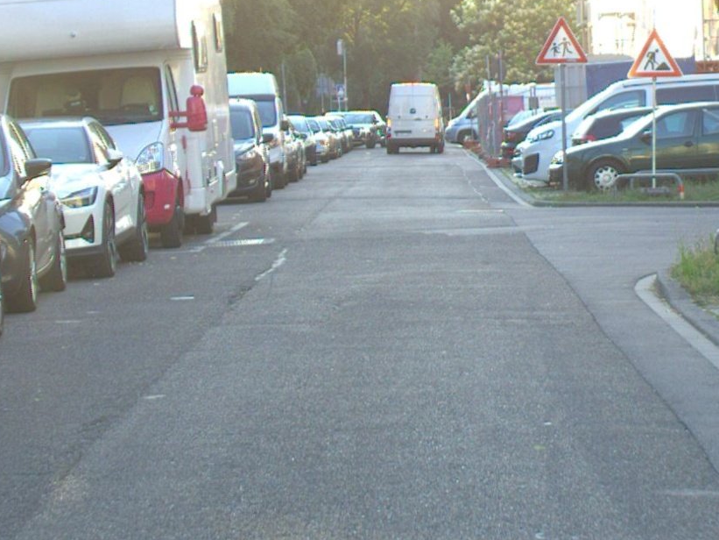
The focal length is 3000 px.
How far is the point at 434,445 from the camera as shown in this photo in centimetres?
1283

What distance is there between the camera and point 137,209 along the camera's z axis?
27.4 m

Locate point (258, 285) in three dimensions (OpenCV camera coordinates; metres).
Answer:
(-0.79, 0.12, 23.61)

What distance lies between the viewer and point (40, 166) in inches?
906

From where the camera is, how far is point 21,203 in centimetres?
2007

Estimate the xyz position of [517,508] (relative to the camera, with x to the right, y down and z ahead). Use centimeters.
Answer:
(58, 86, 1102)

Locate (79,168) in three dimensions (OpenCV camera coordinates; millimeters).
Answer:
(-2490, -895, 26785)

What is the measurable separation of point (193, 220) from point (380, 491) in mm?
21557

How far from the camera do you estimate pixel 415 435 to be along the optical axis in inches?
520

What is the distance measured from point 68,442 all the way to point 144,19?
19852mm

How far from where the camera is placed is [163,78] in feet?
112

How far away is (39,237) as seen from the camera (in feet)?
74.2

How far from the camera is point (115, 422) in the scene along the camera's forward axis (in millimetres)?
13917

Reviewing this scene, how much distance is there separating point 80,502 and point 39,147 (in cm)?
1254

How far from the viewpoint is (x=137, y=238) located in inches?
1073
